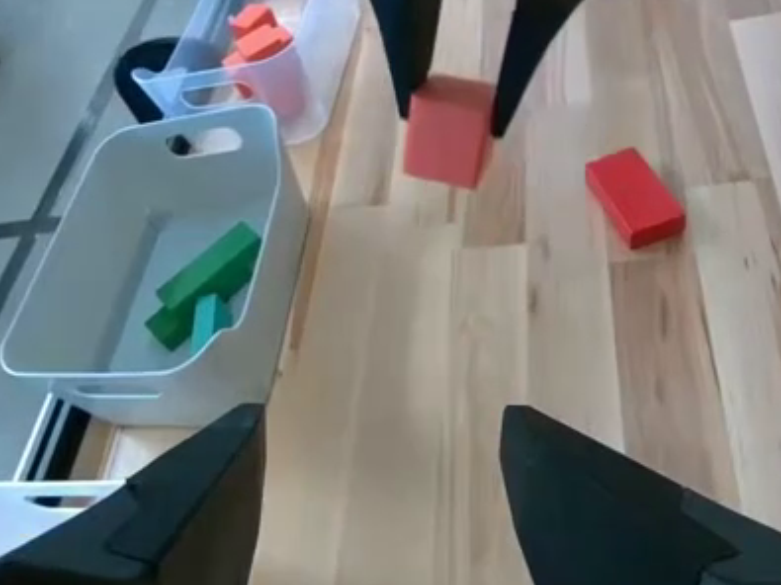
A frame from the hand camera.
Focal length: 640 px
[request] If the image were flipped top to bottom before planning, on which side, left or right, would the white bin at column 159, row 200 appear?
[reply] Left.
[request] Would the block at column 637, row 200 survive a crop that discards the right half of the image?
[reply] No.
